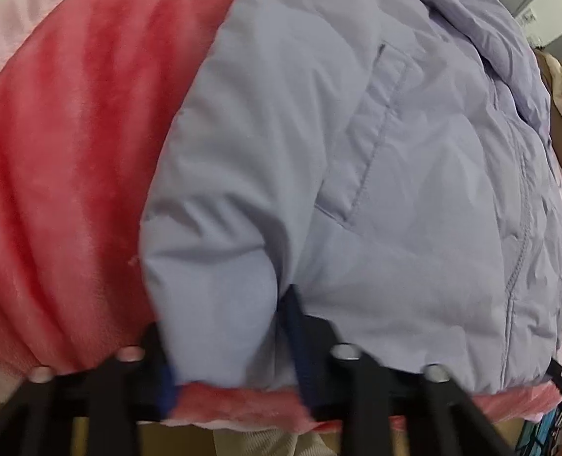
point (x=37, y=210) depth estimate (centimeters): 8.2
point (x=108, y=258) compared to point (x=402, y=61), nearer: point (x=108, y=258)
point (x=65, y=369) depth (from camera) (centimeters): 8.7
